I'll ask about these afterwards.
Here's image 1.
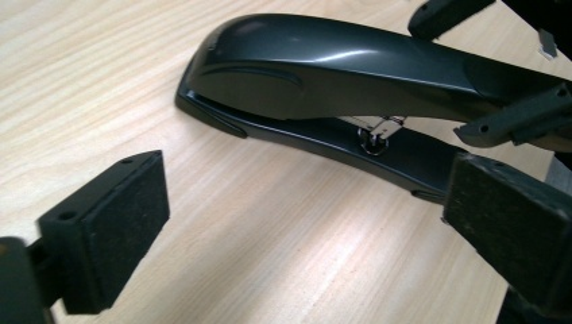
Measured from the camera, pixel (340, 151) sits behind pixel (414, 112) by 4.3 centimeters.
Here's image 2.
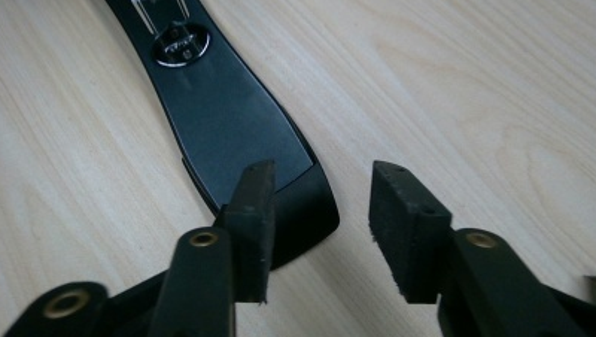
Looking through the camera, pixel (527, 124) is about 15.6 centimeters away.
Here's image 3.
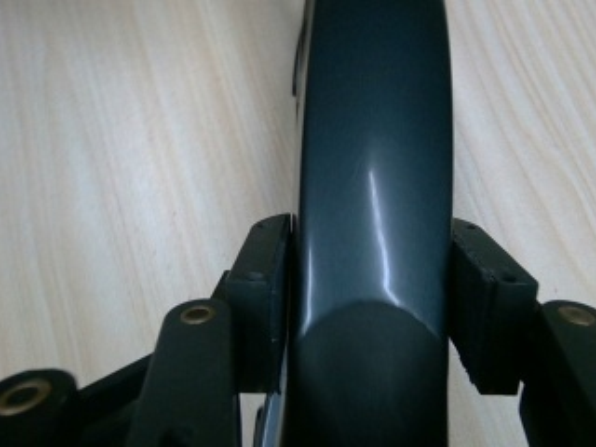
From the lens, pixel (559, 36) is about 18.7 centimeters away.
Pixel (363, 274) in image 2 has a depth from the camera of 13.5 centimeters.
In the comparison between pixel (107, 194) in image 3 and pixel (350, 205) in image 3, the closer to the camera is pixel (350, 205) in image 3.
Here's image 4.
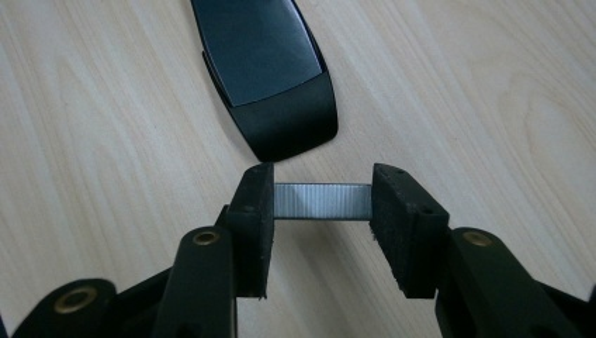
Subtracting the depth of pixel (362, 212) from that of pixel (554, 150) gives 4.4 centimeters.
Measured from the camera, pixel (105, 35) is 15.2 centimeters away.
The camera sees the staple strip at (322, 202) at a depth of 9.9 centimeters.
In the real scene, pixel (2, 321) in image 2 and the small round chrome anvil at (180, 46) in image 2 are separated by 13.5 centimeters, point to point.
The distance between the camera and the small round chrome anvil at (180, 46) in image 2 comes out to 14.8 centimeters.
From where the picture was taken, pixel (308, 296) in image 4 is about 13.1 centimeters away.
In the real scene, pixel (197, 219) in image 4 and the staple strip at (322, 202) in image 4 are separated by 6.6 centimeters, point to point.
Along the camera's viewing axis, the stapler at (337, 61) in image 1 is 14.2 centimeters out.
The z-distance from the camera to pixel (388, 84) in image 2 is 16.2 centimeters.
